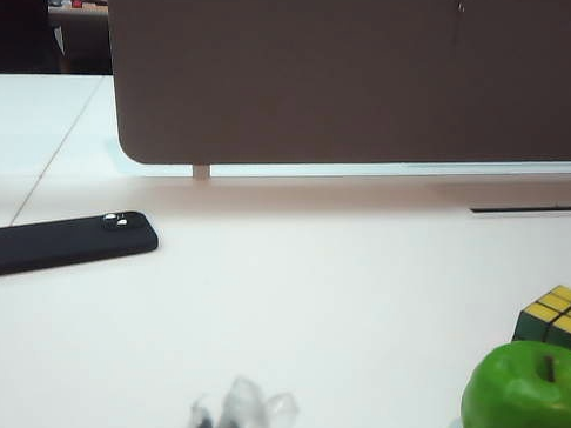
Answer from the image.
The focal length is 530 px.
What's the additional depth of the spot at pixel [181, 97] compared with the black phone seen at [62, 246]? Answer in a sentence. Answer: The additional distance from the camera to the spot at pixel [181, 97], beyond the black phone seen at [62, 246], is 6.3 inches.
Say the depth of the spot at pixel [60, 135]. Answer in a sentence. Answer: Looking through the camera, the spot at pixel [60, 135] is about 32.9 inches away.
How much further away from here is the spot at pixel [17, 85] than the spot at pixel [38, 140]? Answer in a sentence. Answer: With the spot at pixel [38, 140] set to zero depth, the spot at pixel [17, 85] sits at 14.2 inches.
